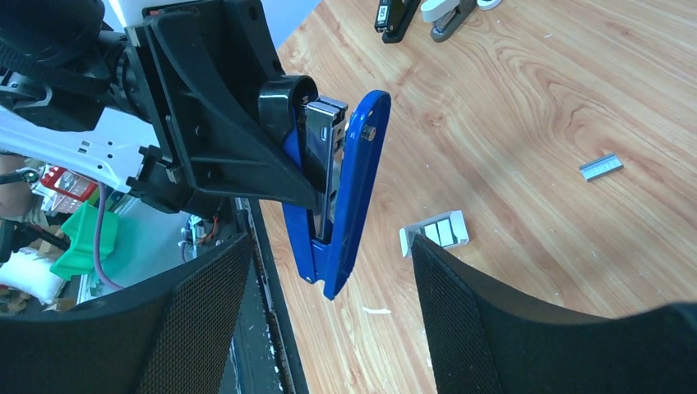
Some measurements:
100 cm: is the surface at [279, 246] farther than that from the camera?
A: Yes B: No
B
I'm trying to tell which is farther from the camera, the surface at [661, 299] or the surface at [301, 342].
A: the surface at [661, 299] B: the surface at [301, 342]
B
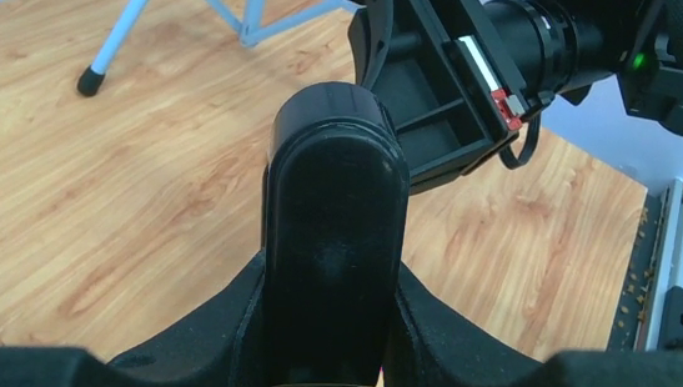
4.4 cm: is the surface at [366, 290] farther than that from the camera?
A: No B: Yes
B
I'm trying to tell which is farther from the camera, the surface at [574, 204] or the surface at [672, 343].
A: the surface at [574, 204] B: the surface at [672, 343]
A
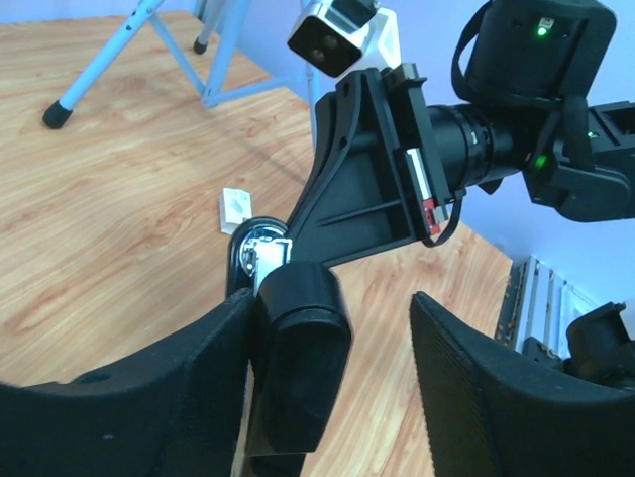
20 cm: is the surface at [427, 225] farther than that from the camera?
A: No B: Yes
B
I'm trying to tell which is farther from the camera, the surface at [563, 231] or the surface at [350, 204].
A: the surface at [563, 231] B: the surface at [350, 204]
A
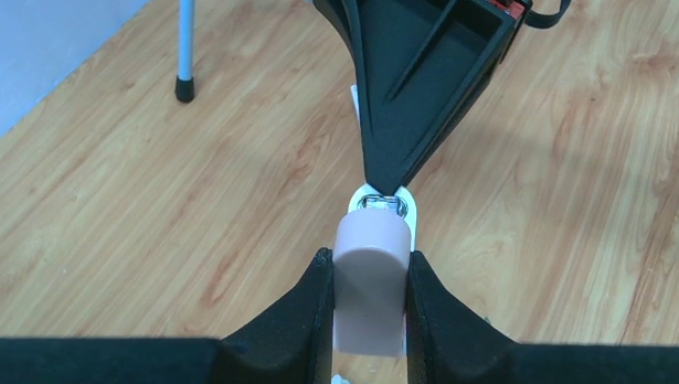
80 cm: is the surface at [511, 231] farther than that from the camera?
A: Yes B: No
B
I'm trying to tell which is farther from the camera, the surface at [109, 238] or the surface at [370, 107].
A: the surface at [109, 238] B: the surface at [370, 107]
A
